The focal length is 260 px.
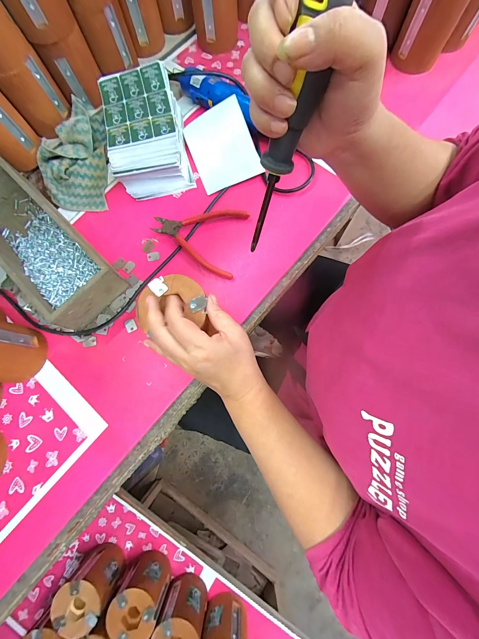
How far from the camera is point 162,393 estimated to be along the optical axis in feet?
1.18

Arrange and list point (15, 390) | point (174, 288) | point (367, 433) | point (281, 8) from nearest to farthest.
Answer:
point (281, 8)
point (367, 433)
point (174, 288)
point (15, 390)

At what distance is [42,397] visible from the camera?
0.37 metres

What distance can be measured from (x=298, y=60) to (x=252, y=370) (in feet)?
0.73

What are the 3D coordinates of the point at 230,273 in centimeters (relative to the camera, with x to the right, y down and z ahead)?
(-1.4, -6.9, 39.1)

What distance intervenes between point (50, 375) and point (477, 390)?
46.6 centimetres

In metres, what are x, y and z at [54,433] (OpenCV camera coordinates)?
(-0.253, 0.155, 0.355)

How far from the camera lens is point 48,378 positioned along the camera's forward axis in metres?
0.37

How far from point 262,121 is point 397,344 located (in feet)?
0.59

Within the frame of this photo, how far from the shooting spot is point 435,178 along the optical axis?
24.2 cm

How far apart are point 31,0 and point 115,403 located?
54.4 centimetres

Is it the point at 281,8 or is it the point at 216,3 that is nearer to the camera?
the point at 281,8

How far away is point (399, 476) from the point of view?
160 mm

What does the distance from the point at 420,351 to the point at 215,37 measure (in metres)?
0.66

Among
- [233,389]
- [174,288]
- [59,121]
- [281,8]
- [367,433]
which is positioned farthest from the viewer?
[59,121]

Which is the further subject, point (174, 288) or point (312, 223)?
point (312, 223)

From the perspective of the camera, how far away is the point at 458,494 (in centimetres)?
13.3

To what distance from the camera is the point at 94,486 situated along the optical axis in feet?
1.10

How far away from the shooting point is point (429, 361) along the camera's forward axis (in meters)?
0.16

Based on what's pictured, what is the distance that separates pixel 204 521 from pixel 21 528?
732 millimetres

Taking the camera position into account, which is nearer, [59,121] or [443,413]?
[443,413]

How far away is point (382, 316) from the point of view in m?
0.20

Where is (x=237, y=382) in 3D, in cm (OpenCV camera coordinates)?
(-0.2, 6.1, 25.1)
